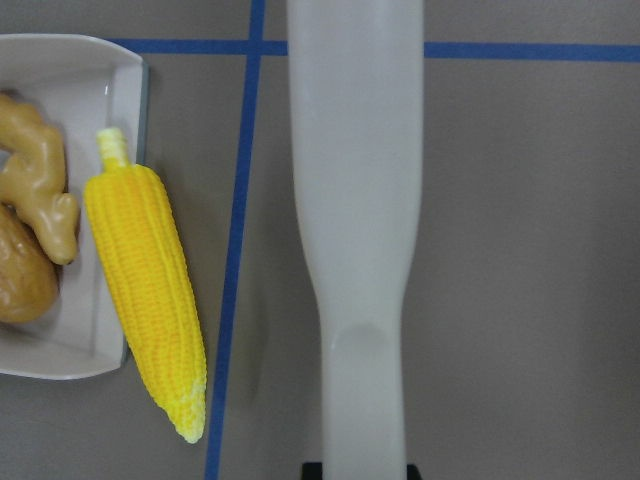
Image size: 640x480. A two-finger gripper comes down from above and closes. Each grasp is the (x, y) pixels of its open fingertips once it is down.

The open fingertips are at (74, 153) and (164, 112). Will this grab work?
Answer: No

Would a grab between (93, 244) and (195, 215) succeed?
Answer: Yes

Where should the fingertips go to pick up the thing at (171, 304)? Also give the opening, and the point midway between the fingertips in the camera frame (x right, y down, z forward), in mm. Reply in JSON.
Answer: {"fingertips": [[96, 275], [212, 255]], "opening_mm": 90, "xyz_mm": [-117, 19, 322]}

